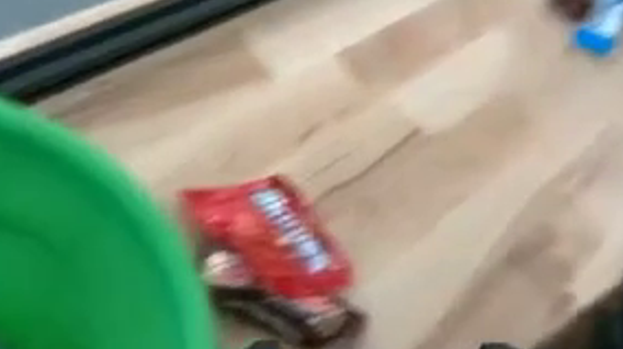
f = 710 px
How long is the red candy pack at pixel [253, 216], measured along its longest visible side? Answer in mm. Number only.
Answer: 88
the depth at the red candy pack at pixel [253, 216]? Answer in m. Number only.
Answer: 0.380
